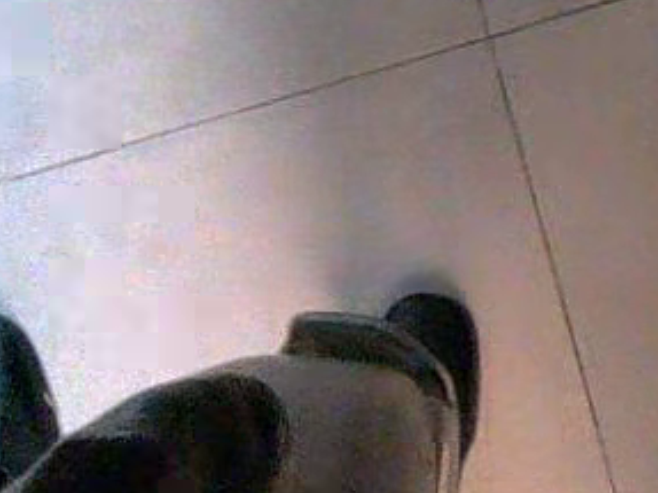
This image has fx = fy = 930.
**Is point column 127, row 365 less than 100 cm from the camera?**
Yep

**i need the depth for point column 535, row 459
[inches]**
23.6

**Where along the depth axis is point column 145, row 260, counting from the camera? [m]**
0.646

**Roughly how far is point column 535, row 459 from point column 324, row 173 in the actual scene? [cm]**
23.6

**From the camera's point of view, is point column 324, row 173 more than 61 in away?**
Nope

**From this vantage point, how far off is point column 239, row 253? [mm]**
634

